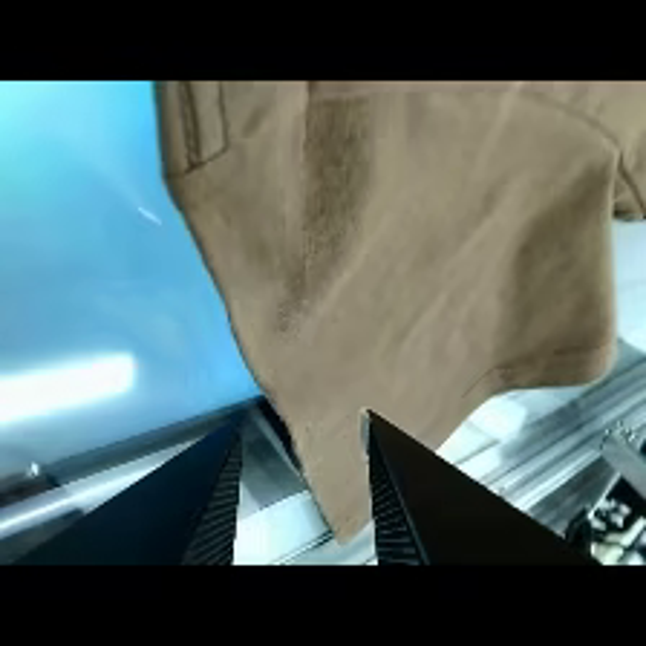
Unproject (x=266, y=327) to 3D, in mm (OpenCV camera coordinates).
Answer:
(-9, -2, 179)

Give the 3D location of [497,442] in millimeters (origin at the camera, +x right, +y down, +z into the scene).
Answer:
(115, 64, 405)

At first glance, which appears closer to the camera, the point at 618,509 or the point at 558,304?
the point at 558,304

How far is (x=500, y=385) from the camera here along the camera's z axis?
0.300 meters

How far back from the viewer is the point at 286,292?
178mm

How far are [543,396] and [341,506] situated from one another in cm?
19.8

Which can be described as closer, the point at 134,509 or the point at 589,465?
the point at 134,509

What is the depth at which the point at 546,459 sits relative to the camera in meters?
0.473

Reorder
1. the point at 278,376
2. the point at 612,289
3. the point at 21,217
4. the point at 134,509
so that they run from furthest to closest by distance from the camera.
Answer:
the point at 612,289 > the point at 278,376 > the point at 21,217 > the point at 134,509

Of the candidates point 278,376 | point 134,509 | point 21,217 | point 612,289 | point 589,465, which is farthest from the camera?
point 589,465

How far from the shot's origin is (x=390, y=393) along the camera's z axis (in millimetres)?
252

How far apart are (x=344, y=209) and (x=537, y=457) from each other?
349 millimetres

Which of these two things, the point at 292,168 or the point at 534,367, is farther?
the point at 534,367

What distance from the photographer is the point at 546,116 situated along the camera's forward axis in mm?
212

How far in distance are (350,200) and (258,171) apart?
0.036 metres

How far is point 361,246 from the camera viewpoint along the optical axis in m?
0.186

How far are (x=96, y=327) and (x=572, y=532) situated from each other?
618 mm

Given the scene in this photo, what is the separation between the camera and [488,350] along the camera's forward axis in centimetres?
28.4

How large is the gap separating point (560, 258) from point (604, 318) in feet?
0.111

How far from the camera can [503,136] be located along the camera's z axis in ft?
0.673

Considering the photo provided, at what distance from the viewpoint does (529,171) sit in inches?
8.90

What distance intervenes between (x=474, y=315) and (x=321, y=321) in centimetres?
8.8

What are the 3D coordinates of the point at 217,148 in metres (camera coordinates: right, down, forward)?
(-0.016, -0.035, 0.131)
